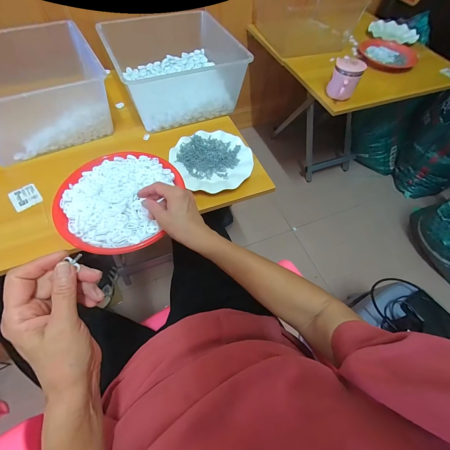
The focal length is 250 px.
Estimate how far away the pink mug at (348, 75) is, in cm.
70.3
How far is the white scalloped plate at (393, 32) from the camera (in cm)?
101.4
